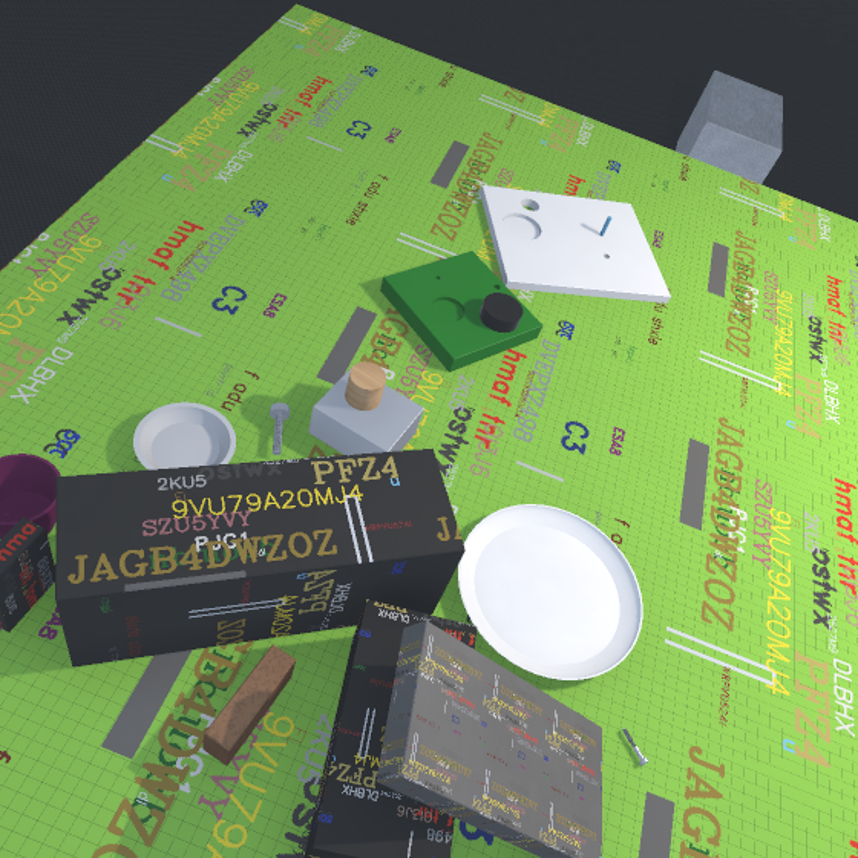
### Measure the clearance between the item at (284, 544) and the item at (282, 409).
0.060 meters

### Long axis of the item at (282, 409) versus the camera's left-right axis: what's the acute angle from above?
87 degrees

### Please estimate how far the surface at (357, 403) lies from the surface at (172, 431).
0.131 meters

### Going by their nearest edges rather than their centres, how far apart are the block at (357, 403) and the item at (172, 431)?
0.055 meters

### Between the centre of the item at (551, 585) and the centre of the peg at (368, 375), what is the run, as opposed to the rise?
0.188 meters

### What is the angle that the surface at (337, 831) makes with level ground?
0 degrees

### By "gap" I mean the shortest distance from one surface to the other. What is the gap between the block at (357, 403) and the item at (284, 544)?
0.038 meters

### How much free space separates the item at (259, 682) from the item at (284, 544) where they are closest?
0.015 meters

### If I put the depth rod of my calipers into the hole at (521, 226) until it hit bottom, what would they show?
0.004 meters

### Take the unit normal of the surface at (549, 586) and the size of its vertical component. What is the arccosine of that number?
0 degrees

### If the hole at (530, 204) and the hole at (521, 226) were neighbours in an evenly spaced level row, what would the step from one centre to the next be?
0.041 meters

